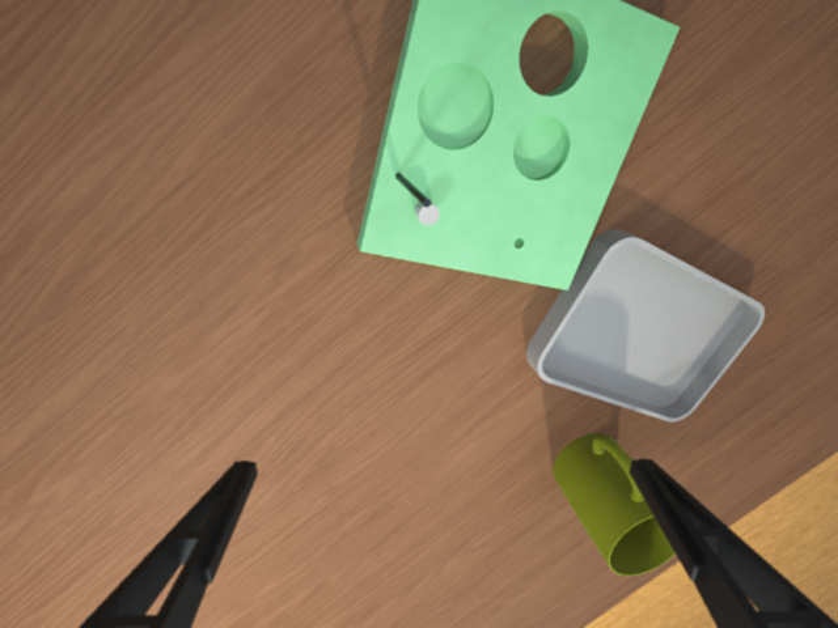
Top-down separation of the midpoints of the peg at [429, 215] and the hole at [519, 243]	7.0 cm
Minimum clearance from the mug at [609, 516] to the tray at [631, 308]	2.8 cm
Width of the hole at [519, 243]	0.7 cm
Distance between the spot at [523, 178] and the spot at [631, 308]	15.6 cm
